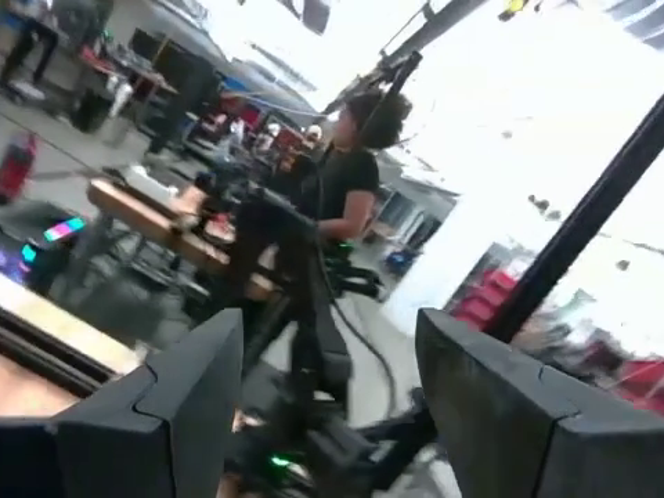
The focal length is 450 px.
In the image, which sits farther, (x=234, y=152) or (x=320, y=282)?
(x=234, y=152)

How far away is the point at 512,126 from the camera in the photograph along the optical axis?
5.203 meters

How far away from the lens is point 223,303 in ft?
2.262

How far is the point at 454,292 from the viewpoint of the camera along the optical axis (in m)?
5.557

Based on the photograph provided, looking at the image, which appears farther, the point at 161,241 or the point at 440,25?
the point at 440,25

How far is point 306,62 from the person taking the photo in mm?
5257

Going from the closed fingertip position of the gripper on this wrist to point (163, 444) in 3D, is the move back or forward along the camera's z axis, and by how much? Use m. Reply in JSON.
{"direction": "back", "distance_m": 0.057}

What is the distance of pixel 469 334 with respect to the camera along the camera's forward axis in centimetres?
9.2

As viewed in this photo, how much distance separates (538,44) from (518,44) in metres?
0.200

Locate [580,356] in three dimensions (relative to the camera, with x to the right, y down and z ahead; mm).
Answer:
(2569, 1118, 4857)

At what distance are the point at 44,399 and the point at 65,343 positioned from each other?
12.1cm

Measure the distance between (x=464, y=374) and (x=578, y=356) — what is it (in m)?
5.523

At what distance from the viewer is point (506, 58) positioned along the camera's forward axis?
4.152m

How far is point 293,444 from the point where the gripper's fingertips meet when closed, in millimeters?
486

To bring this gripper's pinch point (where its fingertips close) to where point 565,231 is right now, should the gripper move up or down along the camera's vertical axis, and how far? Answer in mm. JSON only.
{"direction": "up", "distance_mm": 44}

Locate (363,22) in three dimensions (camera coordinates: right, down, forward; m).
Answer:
(0.296, -2.219, 4.439)

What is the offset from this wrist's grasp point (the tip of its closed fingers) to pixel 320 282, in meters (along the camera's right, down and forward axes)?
(-0.017, 0.025, 0.482)

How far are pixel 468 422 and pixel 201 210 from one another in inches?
71.51

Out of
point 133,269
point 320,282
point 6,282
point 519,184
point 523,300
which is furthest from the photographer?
point 519,184

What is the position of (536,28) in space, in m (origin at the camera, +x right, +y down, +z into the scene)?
(1.520, -1.654, 3.490)

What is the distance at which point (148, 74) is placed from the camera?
209.71 inches

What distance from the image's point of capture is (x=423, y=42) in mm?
2984

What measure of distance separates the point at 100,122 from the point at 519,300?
587.9 cm

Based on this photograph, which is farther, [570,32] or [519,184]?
[519,184]

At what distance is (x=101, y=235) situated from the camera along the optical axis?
1655 mm

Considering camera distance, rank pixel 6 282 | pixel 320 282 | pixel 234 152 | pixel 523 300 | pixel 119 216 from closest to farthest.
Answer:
pixel 320 282 → pixel 523 300 → pixel 6 282 → pixel 119 216 → pixel 234 152

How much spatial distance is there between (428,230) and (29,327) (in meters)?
5.196
